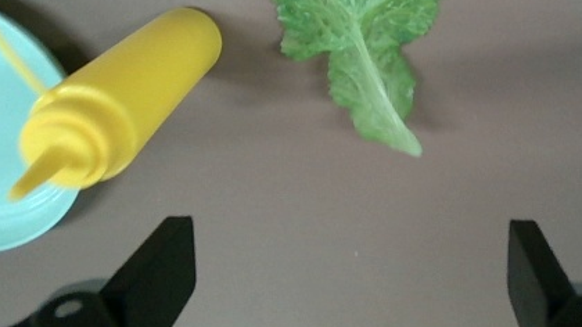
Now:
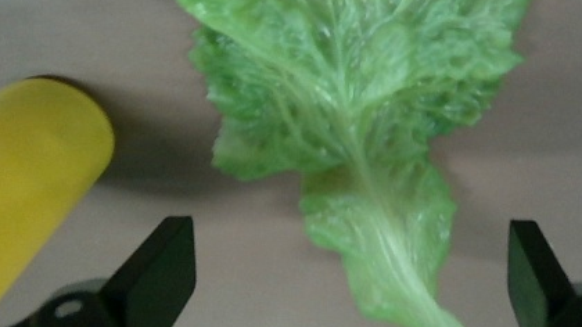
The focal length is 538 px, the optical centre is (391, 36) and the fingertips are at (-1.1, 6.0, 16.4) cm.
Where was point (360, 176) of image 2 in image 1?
[362, 53]
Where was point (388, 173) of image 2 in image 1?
[377, 58]
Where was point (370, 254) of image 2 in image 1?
[367, 99]
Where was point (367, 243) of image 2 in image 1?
[365, 93]
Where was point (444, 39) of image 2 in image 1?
out of view
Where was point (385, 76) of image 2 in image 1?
out of view
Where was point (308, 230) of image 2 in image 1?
[332, 92]
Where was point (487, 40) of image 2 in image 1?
out of view
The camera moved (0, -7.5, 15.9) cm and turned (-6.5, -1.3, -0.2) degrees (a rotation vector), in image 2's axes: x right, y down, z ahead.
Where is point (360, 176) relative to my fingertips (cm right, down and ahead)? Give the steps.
Match in image 1: (362, 53)
Lens distortion: small
Without the rotation = (362, 53) rotated by (6.5, 1.3, 0.2) degrees = (374, -8)
Shift in y = -8 - 176 = -184 px
Pixels from centre = -8 - 36 = -44 px
Depth = (focal length * move down - pixels from centre * move ahead) / shift = (538 * (-7.5) - (-44) * 15.9) / (-184) = (-4035 - (-699.6)) / (-184) = -3335.4 / (-184) = 18.1 cm
Right of the camera = (x - centre x) * depth / focal length = (360 - 391) * 18.1 / 538 = -1.0 cm
Down from the camera = (y - centre y) * depth / focal length = (176 - 36) * 18.1 / 538 = 4.7 cm
From the fingertips = (right, down, depth) - fingertips = (-1.0, 4.7, 18.1) - (-1.1, 6.0, 16.4) = (0.1, -1.3, 1.7) cm
If I closed now, would that point be between the fingertips? no
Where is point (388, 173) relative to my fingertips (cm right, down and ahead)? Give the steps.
Match in image 1: (377, 58)
Lens distortion: small
Without the rotation = (377, 58) rotated by (6.5, 1.3, 0.2) degrees = (389, -3)
Shift in y = -3 - 173 = -176 px
Pixels from centre = -3 - 36 = -39 px
Depth = (focal length * move down - pixels from centre * move ahead) / shift = (538 * (-7.5) - (-39) * 15.9) / (-176) = (-4035 - (-620.1)) / (-176) = -3414.9 / (-176) = 19.4 cm
Right of the camera = (x - centre x) * depth / focal length = (388 - 391) * 19.4 / 538 = -0.1 cm
Down from the camera = (y - centre y) * depth / focal length = (173 - 36) * 19.4 / 538 = 4.9 cm
From the fingertips = (right, down, depth) - fingertips = (-0.1, 4.9, 19.4) - (-1.1, 6.0, 16.4) = (1.0, -1.1, 3.0) cm
If I closed now, would that point be between the fingertips? no
